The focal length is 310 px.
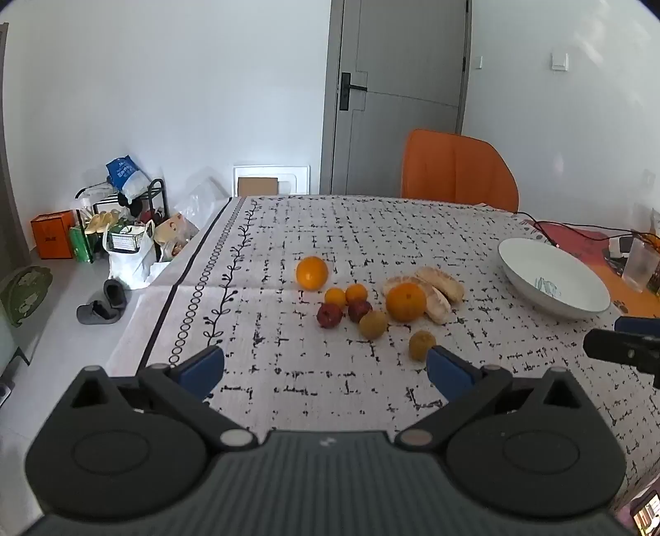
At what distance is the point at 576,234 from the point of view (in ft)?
2.140

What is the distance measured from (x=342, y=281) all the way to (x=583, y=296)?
1.266 feet

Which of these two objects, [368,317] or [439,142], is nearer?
[368,317]

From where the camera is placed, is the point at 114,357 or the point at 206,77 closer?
the point at 114,357

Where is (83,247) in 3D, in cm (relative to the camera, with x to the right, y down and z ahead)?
(-170.4, -20.0, 162.9)

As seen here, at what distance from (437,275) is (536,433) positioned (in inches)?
12.80

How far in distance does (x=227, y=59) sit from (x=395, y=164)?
1213 mm

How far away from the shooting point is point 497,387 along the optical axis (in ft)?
0.251

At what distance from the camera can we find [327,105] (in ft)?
5.186

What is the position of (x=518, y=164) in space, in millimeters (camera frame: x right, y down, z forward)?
(920, -537, 1206)

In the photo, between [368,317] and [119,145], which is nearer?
[368,317]

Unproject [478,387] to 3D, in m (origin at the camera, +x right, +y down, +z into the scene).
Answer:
(0.044, 0.033, 0.079)

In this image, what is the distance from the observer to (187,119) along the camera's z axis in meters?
1.531

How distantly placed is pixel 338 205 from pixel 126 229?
1432mm

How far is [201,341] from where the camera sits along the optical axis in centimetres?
27.3

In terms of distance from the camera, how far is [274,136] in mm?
1657

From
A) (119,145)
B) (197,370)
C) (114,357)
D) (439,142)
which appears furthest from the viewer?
(119,145)

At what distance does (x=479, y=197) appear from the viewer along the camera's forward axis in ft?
3.111

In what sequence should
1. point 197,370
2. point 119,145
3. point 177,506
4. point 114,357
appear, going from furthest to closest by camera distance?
1. point 119,145
2. point 114,357
3. point 197,370
4. point 177,506

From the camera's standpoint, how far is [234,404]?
216 mm

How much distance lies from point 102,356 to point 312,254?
1.286 metres

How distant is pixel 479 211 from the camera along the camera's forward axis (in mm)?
659

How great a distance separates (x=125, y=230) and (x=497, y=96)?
7.174 feet
